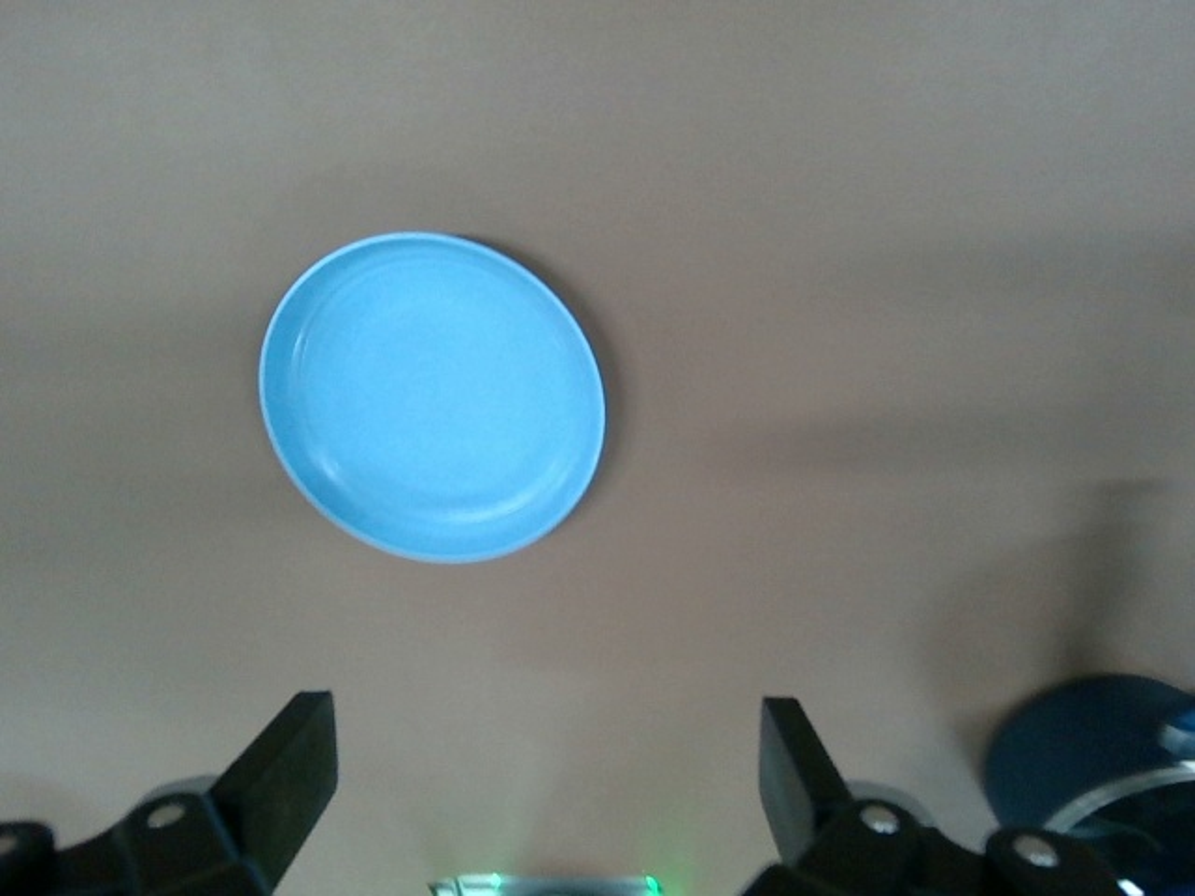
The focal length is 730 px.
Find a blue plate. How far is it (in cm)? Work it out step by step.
Location: (434, 409)
Edges: (260, 397), (602, 397)
Size in pixels = 602 − 260 = 342 px
True size ≈ 20.0 cm
Depth = focal length × true size ÷ size in pixels = 730 × 20.0 ÷ 342 = 42.7 cm
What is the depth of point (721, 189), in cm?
37.7
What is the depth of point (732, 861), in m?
0.585
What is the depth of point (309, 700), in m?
0.141
